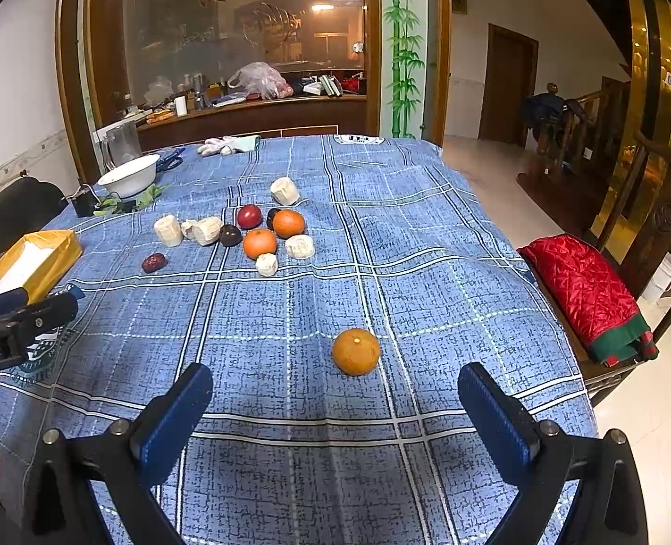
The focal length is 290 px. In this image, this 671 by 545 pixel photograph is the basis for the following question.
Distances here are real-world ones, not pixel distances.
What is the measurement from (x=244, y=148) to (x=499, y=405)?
678 millimetres

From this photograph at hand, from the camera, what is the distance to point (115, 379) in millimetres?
175

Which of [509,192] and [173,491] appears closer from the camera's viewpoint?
[173,491]

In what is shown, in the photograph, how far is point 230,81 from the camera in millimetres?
925

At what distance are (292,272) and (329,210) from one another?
0.374 feet

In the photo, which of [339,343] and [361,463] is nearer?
[361,463]

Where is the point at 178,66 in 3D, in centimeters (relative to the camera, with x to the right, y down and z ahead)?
(-68.0, -90.9, 89.3)

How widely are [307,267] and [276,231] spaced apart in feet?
0.222

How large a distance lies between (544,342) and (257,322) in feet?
0.759

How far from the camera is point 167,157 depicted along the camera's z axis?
0.625 metres

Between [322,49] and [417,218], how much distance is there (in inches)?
37.78

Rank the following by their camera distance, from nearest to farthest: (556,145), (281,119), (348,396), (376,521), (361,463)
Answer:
(376,521)
(361,463)
(348,396)
(281,119)
(556,145)

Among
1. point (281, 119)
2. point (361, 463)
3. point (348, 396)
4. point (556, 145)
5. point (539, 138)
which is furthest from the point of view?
point (539, 138)

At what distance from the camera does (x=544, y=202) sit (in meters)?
2.139

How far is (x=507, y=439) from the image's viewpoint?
0.198 feet

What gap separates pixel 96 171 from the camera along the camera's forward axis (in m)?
1.115

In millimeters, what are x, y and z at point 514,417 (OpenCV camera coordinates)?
(51, 40, 63)

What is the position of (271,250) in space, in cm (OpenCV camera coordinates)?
(-6.5, -2.2, 28.7)

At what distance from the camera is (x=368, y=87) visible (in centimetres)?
85.1

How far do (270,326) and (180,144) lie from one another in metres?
1.025

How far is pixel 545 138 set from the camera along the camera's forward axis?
217.7cm

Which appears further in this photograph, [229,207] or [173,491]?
[229,207]

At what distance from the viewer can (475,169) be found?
270.2cm
